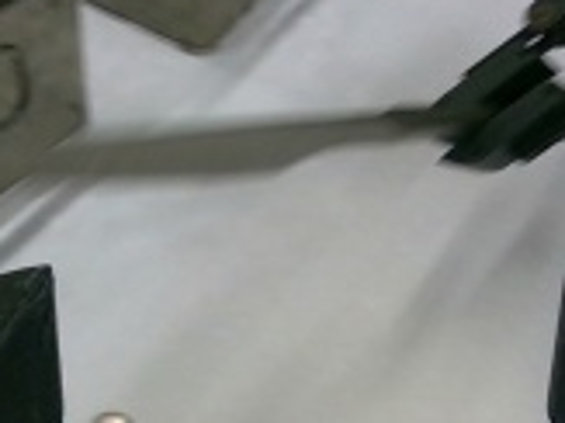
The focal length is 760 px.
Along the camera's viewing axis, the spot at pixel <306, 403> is 24 cm out.
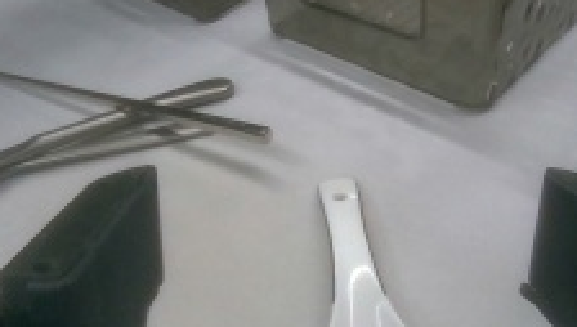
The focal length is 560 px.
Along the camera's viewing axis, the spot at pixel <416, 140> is 27 cm out.
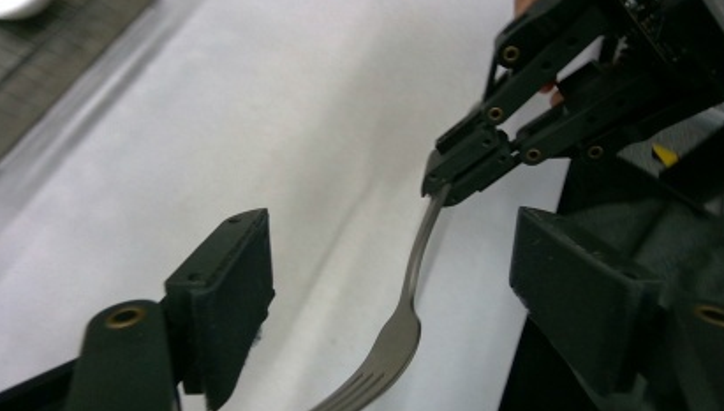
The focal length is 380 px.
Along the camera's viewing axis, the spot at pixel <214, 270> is 7 cm out.
